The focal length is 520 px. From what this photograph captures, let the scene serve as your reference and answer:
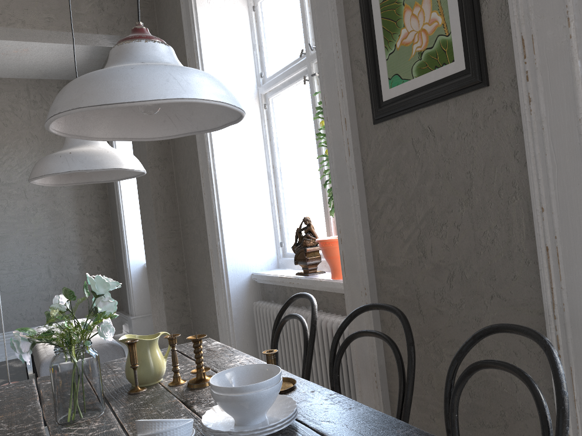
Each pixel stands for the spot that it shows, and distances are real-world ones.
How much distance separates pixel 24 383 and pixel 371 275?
54.2 inches

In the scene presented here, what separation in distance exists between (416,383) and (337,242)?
86cm

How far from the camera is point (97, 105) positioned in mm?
863

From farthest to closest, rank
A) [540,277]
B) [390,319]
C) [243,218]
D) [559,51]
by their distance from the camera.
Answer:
[243,218] → [390,319] → [540,277] → [559,51]

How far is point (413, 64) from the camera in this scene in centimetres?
168

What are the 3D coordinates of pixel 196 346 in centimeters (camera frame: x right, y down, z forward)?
(-31, 42, 171)

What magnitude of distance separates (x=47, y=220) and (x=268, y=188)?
4.10m

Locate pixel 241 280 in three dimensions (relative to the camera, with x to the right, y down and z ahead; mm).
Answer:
(-322, 410, 3398)

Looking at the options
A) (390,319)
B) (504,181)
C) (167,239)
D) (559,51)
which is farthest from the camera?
(167,239)

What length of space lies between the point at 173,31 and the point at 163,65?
3.16 m

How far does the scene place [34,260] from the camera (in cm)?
640

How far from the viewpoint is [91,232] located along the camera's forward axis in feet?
22.0

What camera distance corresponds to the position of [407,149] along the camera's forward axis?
175 centimetres

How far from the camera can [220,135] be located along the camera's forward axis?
3.38 metres

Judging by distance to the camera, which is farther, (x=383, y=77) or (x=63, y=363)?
(x=383, y=77)

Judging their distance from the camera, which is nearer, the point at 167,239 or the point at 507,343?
the point at 507,343

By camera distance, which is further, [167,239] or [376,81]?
[167,239]

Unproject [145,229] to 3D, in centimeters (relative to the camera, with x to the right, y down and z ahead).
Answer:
(-121, 10, 437)

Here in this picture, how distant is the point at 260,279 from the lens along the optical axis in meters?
3.32

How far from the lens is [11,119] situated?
6366mm

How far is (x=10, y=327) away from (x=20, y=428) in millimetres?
5407

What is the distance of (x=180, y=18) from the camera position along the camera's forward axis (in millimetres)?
3649

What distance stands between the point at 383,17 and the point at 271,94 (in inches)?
67.1
